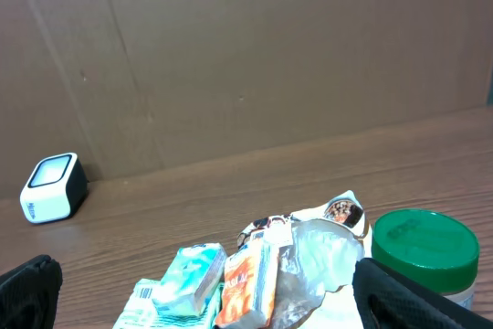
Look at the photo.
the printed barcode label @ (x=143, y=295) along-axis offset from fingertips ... 15.5 cm.
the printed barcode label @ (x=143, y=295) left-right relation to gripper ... Left.
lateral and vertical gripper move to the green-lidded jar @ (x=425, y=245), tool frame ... Right: 13.6 cm / down: 5.4 cm.
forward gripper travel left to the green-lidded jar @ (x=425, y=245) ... 7.8 cm.
